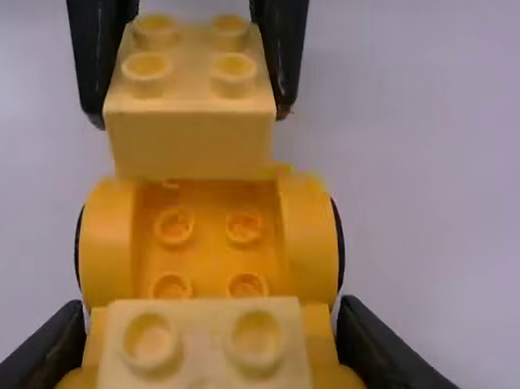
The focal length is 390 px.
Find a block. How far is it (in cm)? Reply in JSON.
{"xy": [186, 357], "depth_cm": 5.9}
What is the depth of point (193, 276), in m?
0.08
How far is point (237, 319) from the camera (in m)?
0.06
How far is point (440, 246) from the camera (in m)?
0.11
